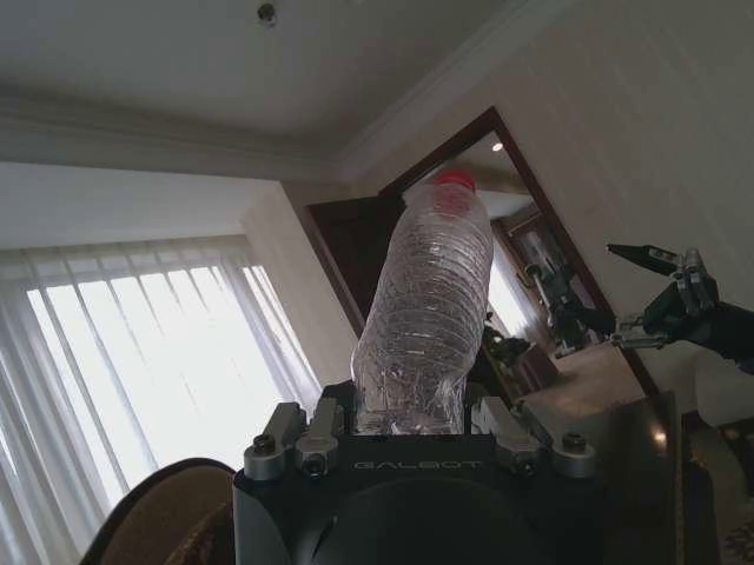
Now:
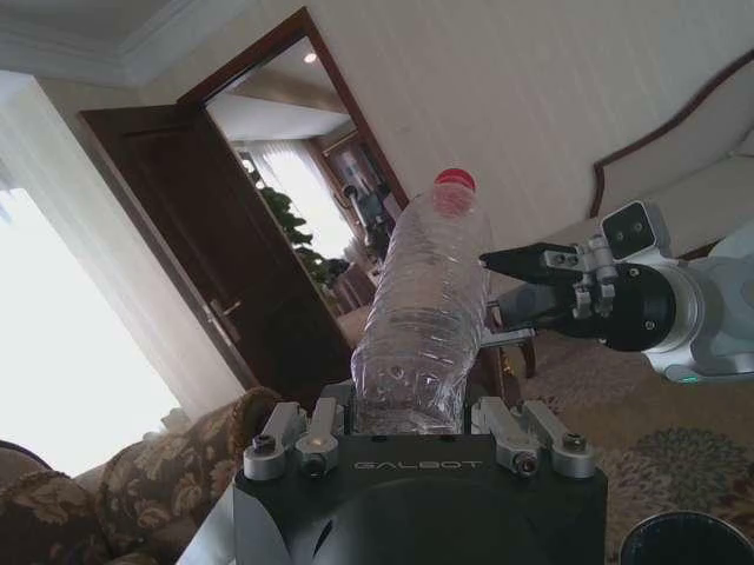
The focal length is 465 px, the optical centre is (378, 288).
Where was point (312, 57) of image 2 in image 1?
[499, 146]
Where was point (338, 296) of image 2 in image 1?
[516, 375]
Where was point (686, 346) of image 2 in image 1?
out of view
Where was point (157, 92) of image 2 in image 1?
[364, 187]
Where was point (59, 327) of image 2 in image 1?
[272, 380]
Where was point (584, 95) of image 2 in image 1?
out of view
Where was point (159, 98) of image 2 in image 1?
[365, 191]
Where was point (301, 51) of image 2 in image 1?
[489, 142]
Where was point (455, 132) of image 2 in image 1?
[649, 209]
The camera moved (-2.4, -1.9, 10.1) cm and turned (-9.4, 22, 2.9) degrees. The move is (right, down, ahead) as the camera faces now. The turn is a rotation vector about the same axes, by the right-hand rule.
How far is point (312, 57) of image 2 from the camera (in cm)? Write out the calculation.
Same point in image 1: (499, 146)
Lens distortion: small
Without the rotation = (499, 146) rotated by (9.4, -22, -2.9) degrees = (309, 59)
Disparity in x = 309 - 312 = -3 px, too small to triangulate
Depth ≈ 257.6 cm
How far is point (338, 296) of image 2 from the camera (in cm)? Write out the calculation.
Same point in image 1: (516, 375)
Lens distortion: small
Without the rotation = (516, 375) rotated by (9.4, -22, -2.9) degrees = (335, 293)
Disparity in x = 335 - 338 = -3 px, too small to triangulate
Depth ≈ 411.5 cm
